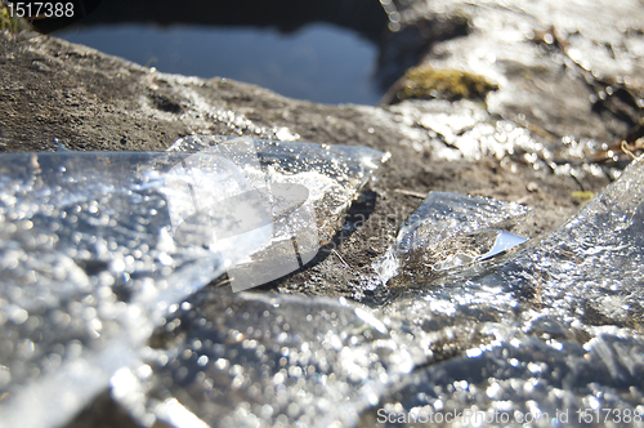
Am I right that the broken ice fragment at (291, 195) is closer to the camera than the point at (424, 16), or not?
yes
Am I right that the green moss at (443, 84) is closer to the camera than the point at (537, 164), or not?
no
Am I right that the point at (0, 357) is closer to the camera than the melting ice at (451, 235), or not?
yes
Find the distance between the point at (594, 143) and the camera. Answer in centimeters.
48.6 cm
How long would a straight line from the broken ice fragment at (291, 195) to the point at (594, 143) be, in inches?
12.9 in
